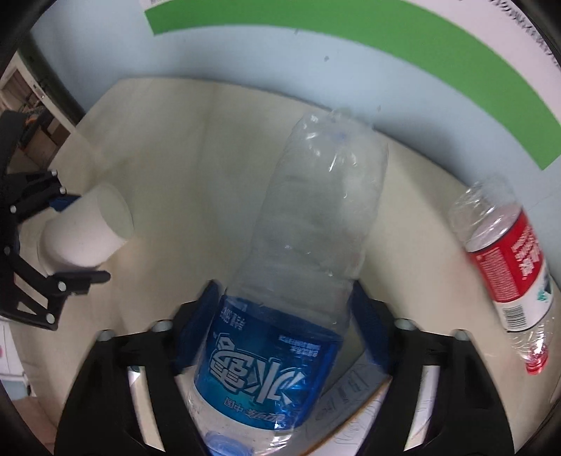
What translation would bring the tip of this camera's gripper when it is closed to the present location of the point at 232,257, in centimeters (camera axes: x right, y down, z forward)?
(-3.4, -1.9, 0.4)

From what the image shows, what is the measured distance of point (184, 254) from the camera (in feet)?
0.45

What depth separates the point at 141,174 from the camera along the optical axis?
157 millimetres

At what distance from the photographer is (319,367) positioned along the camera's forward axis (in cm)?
7.5

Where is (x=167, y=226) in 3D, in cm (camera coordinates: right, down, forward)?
(-8.9, -0.2, 14.5)

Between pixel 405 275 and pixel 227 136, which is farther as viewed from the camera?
pixel 227 136

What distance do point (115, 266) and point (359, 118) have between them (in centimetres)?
24.5

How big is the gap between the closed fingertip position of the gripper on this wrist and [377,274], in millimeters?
61

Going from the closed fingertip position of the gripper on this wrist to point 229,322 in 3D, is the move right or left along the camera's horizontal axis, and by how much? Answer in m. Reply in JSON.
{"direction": "left", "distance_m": 0.024}

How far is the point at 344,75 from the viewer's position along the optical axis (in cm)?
12.9

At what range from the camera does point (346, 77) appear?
13.0cm

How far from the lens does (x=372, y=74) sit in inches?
4.54

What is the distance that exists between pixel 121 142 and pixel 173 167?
0.312 feet

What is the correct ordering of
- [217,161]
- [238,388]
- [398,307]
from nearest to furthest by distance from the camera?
[238,388]
[398,307]
[217,161]

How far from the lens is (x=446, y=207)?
0.14m

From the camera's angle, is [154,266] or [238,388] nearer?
[238,388]

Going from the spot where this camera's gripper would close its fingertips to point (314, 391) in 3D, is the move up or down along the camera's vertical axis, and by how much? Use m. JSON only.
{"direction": "down", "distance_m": 0.034}

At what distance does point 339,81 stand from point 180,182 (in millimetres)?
152

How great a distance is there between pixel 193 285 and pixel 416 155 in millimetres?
206

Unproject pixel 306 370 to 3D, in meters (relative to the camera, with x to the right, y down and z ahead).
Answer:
(0.009, 0.056, 0.072)

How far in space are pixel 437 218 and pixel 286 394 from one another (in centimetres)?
16.0

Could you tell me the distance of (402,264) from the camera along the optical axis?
0.13 metres

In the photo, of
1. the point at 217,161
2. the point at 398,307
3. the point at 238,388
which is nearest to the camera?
the point at 238,388

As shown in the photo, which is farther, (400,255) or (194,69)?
(194,69)

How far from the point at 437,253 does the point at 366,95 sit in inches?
5.27

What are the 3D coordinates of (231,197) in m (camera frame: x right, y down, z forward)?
(-0.037, -0.023, 0.148)

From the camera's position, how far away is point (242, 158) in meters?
0.16
